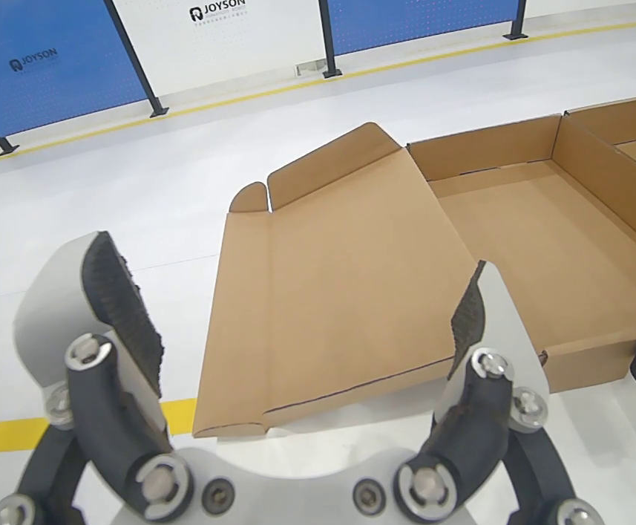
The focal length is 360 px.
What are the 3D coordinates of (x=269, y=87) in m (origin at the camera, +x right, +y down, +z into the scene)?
(-0.364, -1.302, 2.566)

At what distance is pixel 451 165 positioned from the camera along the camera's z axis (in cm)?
51.5

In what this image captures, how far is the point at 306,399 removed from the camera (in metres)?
0.30

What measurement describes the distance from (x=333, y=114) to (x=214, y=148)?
2.437ft

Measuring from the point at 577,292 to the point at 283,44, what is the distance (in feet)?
9.01

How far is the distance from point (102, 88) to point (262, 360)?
303.4cm

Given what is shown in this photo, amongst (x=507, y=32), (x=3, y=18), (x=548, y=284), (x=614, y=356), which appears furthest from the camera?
(x=507, y=32)

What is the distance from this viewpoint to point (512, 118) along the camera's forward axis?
69.60 inches

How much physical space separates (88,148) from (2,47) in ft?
3.16

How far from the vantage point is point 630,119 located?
0.47 metres

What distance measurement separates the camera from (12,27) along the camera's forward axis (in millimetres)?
2122

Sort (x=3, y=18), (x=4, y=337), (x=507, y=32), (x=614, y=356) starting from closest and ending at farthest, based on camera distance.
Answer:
1. (x=614, y=356)
2. (x=4, y=337)
3. (x=3, y=18)
4. (x=507, y=32)

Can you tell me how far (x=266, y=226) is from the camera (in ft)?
1.60

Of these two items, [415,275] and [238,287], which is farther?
[238,287]

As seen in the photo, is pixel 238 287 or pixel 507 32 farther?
pixel 507 32

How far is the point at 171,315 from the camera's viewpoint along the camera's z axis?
1.21 m

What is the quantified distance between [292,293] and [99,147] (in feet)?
8.48

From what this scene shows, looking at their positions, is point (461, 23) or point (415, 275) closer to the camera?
point (415, 275)

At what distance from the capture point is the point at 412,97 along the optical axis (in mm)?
2099

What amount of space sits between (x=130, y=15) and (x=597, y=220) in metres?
2.92

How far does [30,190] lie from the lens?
81.18 inches

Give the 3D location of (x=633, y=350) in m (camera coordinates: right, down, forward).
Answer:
(0.216, 0.061, 0.246)

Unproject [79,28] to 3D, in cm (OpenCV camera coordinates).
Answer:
(-165.0, -161.9, 220.8)
